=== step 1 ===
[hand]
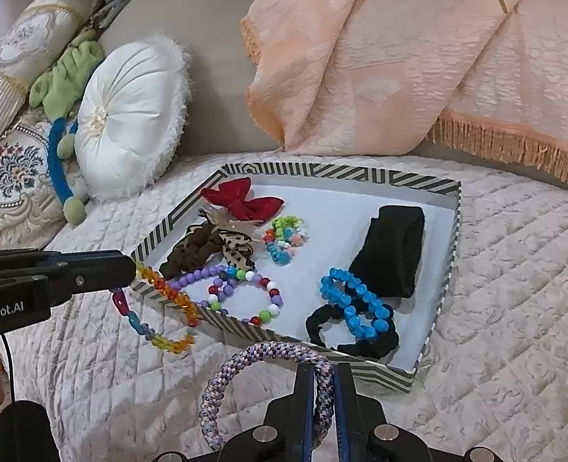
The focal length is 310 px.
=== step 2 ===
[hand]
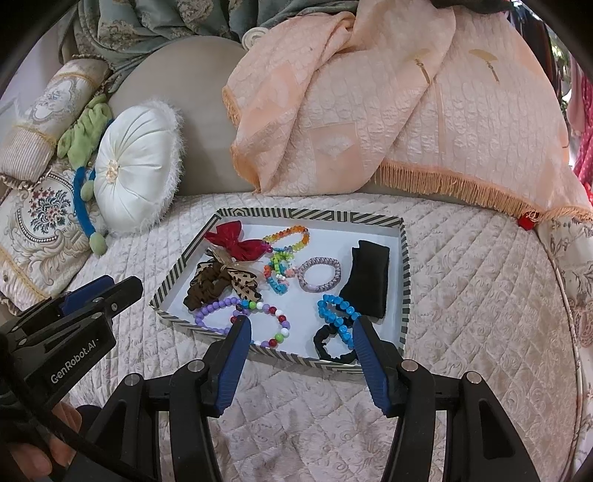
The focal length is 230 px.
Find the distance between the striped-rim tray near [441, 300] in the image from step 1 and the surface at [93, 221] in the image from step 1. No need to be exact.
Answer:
65 centimeters
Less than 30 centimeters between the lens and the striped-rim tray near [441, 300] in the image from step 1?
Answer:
yes
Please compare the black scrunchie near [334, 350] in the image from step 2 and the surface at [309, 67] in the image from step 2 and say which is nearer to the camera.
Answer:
the black scrunchie near [334, 350] in the image from step 2
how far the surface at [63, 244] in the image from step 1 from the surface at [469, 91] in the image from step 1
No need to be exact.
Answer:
78 centimeters
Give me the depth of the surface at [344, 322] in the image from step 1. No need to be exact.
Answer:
23 centimeters
